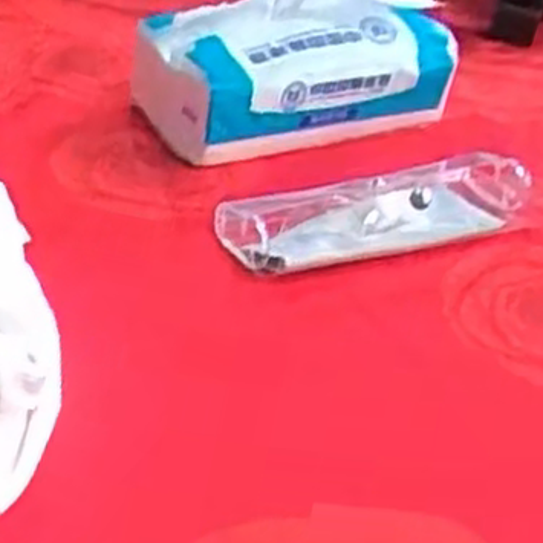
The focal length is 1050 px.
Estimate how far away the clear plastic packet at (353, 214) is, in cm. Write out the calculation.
Edges: (218, 243), (530, 182)
Real size ~ 15.5 cm
Size in pixels = sqrt((530 - 218)**2 + (243 - 182)**2) = 318 px
Depth = focal length * real size / size in pixels = 1050 * 15.5 / 318 = 51.2 cm
